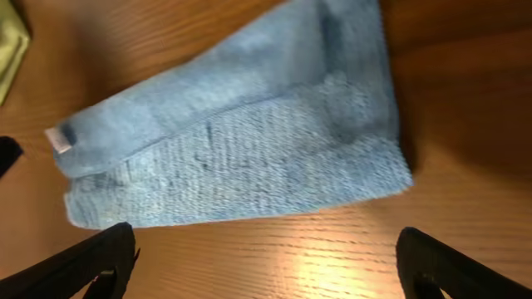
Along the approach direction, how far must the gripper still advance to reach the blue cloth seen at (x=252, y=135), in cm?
approx. 10 cm

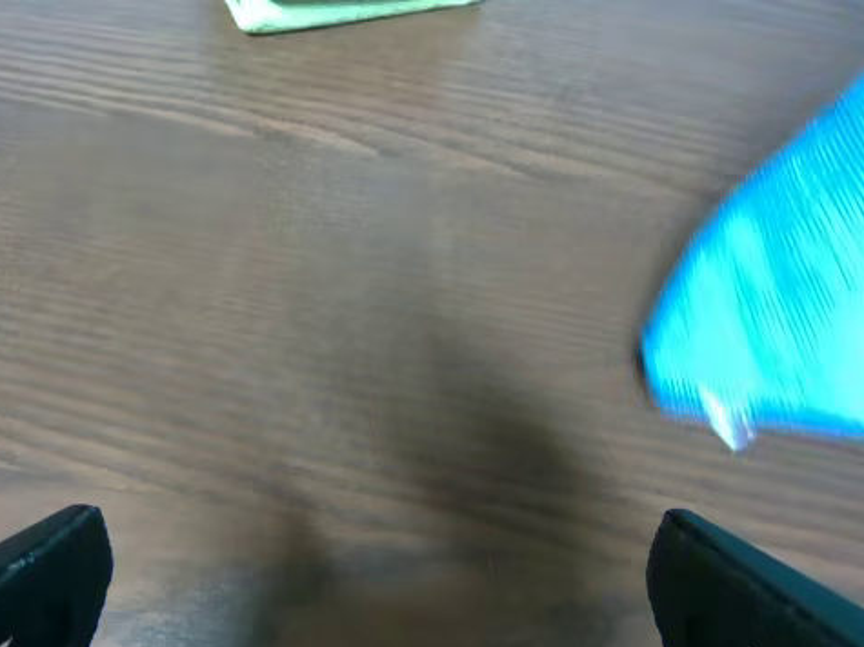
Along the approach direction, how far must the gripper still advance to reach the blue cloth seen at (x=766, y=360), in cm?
approx. 12 cm

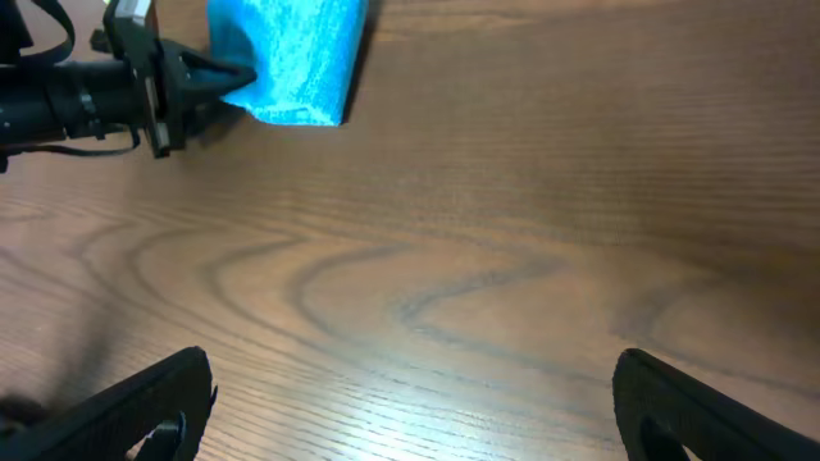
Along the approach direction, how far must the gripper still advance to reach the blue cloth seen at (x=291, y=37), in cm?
approx. 31 cm

